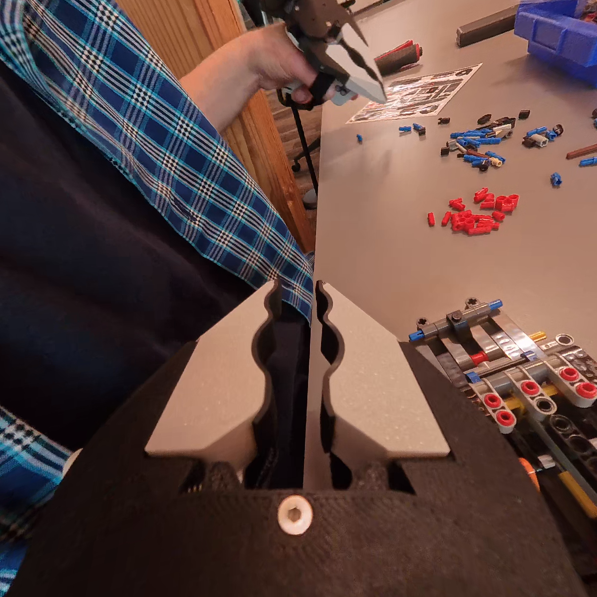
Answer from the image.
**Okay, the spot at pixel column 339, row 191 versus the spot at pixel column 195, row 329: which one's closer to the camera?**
spot at pixel column 195, row 329

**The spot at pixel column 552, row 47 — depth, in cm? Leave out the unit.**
35.7

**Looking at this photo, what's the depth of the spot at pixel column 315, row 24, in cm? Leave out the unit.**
36.8

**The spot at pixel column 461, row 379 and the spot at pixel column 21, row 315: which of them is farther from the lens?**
spot at pixel column 461, row 379

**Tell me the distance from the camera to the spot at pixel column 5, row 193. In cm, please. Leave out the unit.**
13.3

